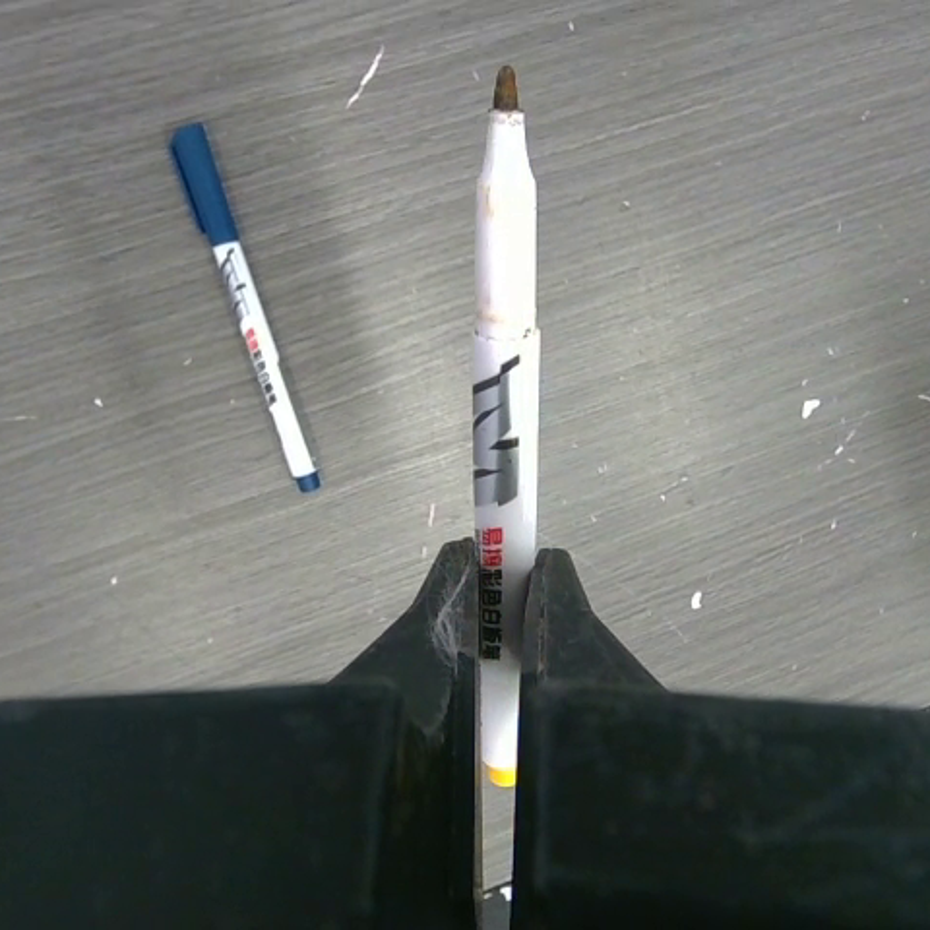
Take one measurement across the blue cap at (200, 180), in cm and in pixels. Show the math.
Real size ≈ 4.1 cm
Opposite edges: (183, 126), (221, 242)
Size in pixels = √((221 − 183)² + (242 − 126)²) = 122 px
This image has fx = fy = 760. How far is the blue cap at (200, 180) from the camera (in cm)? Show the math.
Depth = focal length × real size ÷ size in pixels = 760 × 4.1 ÷ 122 = 25.5 cm
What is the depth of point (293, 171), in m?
0.28
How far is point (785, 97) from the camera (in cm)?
32.0
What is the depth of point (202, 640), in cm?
32.0
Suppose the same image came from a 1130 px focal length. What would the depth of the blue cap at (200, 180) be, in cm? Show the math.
Depth = focal length × real size ÷ size in pixels = 1130 × 4.1 ÷ 122 = 38.0 cm
